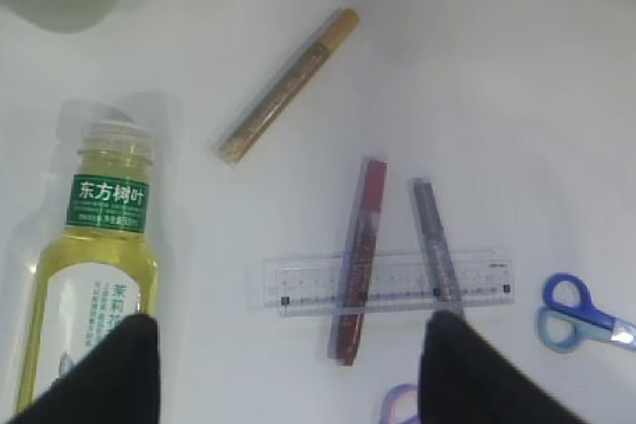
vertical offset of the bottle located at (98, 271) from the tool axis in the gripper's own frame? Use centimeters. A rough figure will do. You'd move 9 cm down.
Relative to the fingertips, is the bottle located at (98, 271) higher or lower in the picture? The bottle located at (98, 271) is higher in the picture.
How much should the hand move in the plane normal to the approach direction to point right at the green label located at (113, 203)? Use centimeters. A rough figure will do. It's 9 cm left and 6 cm down.
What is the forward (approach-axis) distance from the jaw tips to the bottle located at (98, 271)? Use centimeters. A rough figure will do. The bottle located at (98, 271) is 20 cm ahead.
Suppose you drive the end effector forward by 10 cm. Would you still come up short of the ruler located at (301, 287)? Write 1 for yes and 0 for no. 1
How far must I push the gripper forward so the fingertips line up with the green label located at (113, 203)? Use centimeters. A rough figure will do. Estimated 22 cm.
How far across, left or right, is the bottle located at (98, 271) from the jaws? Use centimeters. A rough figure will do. Just about 9 cm left.
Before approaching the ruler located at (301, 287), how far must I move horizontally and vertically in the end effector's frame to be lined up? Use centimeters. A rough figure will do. Go 1 cm right and 14 cm down.
